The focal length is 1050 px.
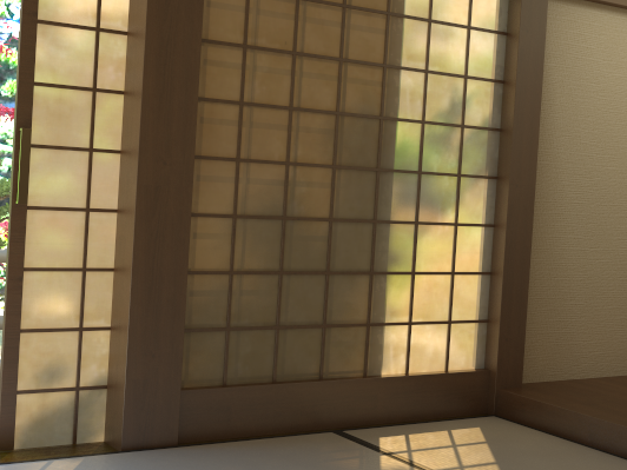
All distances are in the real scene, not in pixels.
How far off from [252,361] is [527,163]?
181 centimetres

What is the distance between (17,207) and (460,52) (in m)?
2.33

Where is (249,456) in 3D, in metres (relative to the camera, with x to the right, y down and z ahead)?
(-0.26, 0.91, 4.34)

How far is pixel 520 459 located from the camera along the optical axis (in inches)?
179

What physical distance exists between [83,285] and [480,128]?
219 cm

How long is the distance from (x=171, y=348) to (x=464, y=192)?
5.87 ft

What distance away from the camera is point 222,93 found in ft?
14.9

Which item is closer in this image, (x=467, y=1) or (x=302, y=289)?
(x=302, y=289)

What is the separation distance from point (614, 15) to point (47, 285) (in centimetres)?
345

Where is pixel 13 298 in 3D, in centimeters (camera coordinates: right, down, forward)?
(-120, 25, 422)

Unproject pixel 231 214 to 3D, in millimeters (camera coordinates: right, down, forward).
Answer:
(-360, -89, 4598)

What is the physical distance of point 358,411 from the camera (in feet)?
16.4

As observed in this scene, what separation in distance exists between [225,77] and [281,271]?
2.99ft

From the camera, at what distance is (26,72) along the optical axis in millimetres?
4168

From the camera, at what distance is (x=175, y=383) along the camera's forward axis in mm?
4423

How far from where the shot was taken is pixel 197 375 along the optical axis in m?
4.58

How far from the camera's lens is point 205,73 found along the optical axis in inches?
177

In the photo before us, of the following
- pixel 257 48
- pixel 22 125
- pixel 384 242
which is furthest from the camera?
pixel 384 242

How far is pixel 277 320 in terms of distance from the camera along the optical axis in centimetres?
477

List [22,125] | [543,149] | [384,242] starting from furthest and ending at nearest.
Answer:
[543,149]
[384,242]
[22,125]

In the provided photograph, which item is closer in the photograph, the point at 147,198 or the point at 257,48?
the point at 147,198

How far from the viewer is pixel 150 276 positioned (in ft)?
14.2

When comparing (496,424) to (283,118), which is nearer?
(283,118)
